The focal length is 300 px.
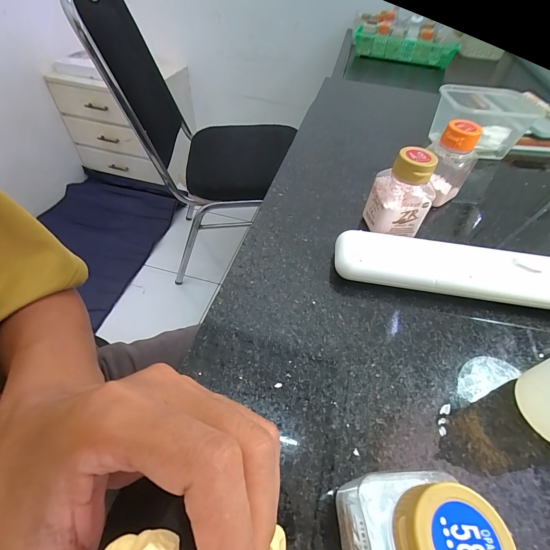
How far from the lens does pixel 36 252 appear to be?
0.259 meters

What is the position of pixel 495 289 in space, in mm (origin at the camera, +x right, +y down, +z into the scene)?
(159, 11, 215)

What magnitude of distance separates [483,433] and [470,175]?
33.8 cm

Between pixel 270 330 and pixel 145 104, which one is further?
pixel 145 104

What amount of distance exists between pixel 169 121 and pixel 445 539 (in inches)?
46.90

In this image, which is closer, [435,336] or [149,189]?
[435,336]

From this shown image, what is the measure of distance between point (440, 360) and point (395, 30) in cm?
101.9

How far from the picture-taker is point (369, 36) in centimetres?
88.3

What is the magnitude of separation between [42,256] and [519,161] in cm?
57.7

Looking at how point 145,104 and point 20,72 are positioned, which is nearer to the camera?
point 145,104

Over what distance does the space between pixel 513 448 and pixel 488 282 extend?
106 mm

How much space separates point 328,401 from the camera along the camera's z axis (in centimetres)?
17.7

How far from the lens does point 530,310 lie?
0.727 ft

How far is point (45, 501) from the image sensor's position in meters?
0.098

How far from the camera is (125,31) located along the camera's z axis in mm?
805

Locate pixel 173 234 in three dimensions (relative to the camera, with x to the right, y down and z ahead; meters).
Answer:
(-0.501, -0.203, 1.478)

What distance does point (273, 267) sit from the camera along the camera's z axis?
0.797ft

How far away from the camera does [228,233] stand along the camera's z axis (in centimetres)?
135.9

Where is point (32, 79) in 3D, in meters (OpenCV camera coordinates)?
(-0.950, -0.767, 1.168)

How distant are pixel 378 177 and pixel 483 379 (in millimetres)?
171

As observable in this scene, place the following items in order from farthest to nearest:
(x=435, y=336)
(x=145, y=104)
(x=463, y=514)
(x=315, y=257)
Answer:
1. (x=145, y=104)
2. (x=315, y=257)
3. (x=435, y=336)
4. (x=463, y=514)

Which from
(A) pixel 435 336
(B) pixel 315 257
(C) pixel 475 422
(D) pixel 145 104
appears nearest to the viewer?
(C) pixel 475 422

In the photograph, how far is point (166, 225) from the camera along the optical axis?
4.543 feet
